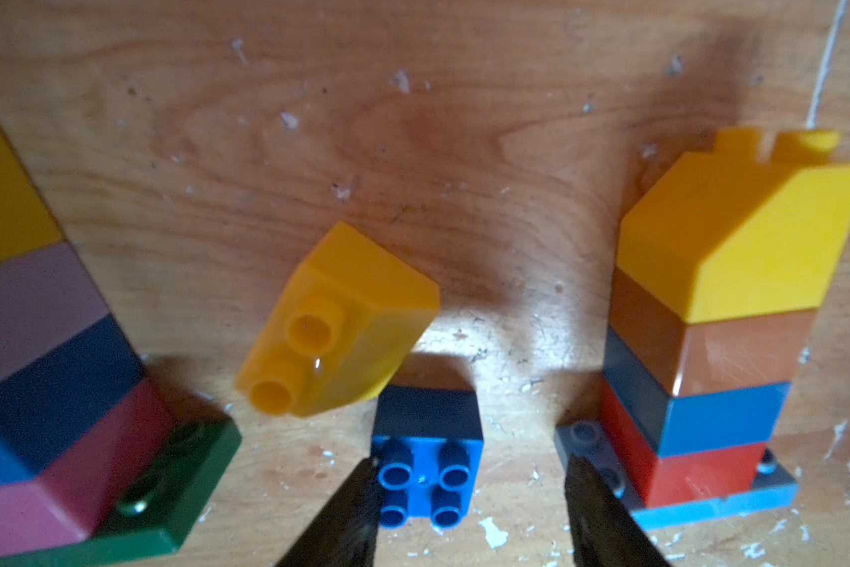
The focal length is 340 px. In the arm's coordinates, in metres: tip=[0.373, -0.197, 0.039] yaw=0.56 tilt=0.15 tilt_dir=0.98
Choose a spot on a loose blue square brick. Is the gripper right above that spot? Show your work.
Loose blue square brick: at (429, 458)
Spot straight below the gripper: (468, 472)
Error right in the picture ≈ -0.010 m
Error up in the picture ≈ 0.003 m
Picture right, in the arm's axes = (cos(yaw), sin(yaw)) = (cos(0.56), sin(0.56)) = (0.847, 0.531)
Picture up, in the arm's axes = (-sin(yaw), cos(yaw)) = (-0.531, 0.847)
Move = error right × picture right + error up × picture up = -0.010 × (0.847, 0.531) + 0.003 × (-0.531, 0.847) = (-0.010, -0.003) m
Goal = tip + move = (0.373, -0.197) + (-0.010, -0.003) = (0.363, -0.200) m
Distance to move = √((-0.010)² + (-0.003)²) = 0.010 m
Lined up (within 0.02 m)? 0.010 < 0.02, so yes
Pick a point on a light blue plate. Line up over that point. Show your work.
Light blue plate: at (719, 506)
Spot straight below the gripper: (468, 472)
Error right in the picture ≈ 0.073 m
Error up in the picture ≈ -0.013 m
Picture right, in the arm's axes = (cos(yaw), sin(yaw)) = (cos(0.56), sin(0.56)) = (0.847, 0.531)
Picture up, in the arm's axes = (-sin(yaw), cos(yaw)) = (-0.531, 0.847)
Move = error right × picture right + error up × picture up = 0.073 × (0.847, 0.531) + (-0.013) × (-0.531, 0.847) = (0.069, 0.028) m
Goal = tip + move = (0.373, -0.197) + (0.069, 0.028) = (0.442, -0.169) m
Distance to move = √(0.069² + 0.028²) = 0.074 m
Lined up before moving (within 0.02 m)? 0.074 ≥ 0.02, so no
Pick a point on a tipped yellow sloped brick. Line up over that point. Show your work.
Tipped yellow sloped brick: at (341, 313)
Spot straight below the gripper: (468, 472)
Error right in the picture ≈ -0.024 m
Error up in the picture ≈ 0.054 m
Picture right, in the arm's axes = (cos(yaw), sin(yaw)) = (cos(0.56), sin(0.56)) = (0.847, 0.531)
Picture up, in the arm's axes = (-sin(yaw), cos(yaw)) = (-0.531, 0.847)
Move = error right × picture right + error up × picture up = -0.024 × (0.847, 0.531) + 0.054 × (-0.531, 0.847) = (-0.049, 0.033) m
Goal = tip + move = (0.373, -0.197) + (-0.049, 0.033) = (0.324, -0.164) m
Distance to move = √((-0.049)² + 0.033²) = 0.059 m
Lined up before moving (within 0.02 m)? 0.059 ≥ 0.02, so no
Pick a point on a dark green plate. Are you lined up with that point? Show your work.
Dark green plate: at (171, 500)
Spot straight below the gripper: (468, 472)
Error right in the picture ≈ -0.073 m
Error up in the picture ≈ 0.006 m (as if seen from straight overhead; perspective puts the point's pixel below the landing spot)
Picture right, in the arm's axes = (cos(yaw), sin(yaw)) = (cos(0.56), sin(0.56)) = (0.847, 0.531)
Picture up, in the arm's axes = (-sin(yaw), cos(yaw)) = (-0.531, 0.847)
Move = error right × picture right + error up × picture up = -0.073 × (0.847, 0.531) + 0.006 × (-0.531, 0.847) = (-0.065, -0.034) m
Goal = tip + move = (0.373, -0.197) + (-0.065, -0.034) = (0.308, -0.231) m
Distance to move = √((-0.065)² + (-0.034)²) = 0.073 m
Lined up (within 0.02 m)? 0.073 ≥ 0.02, so no
